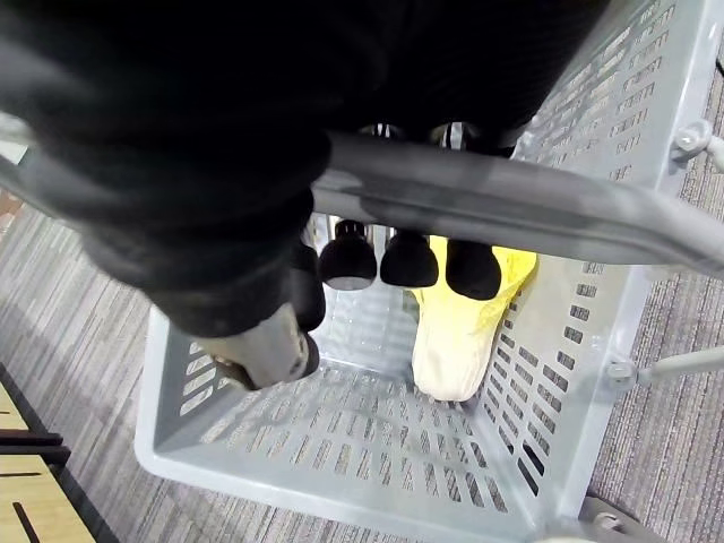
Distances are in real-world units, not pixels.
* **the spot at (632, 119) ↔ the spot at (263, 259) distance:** 9.2 inches
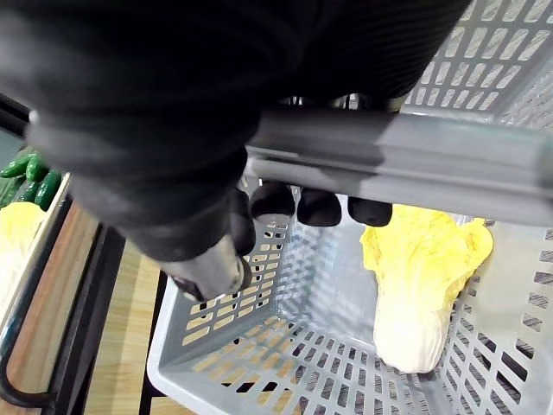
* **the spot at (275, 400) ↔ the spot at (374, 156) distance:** 7.9 inches
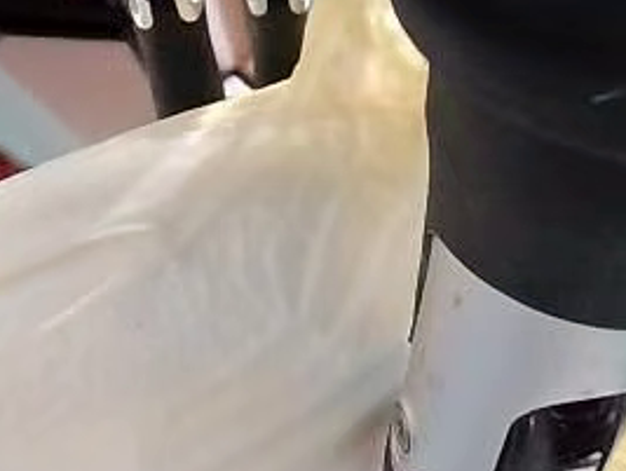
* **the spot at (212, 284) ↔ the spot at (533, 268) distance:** 2.5 inches
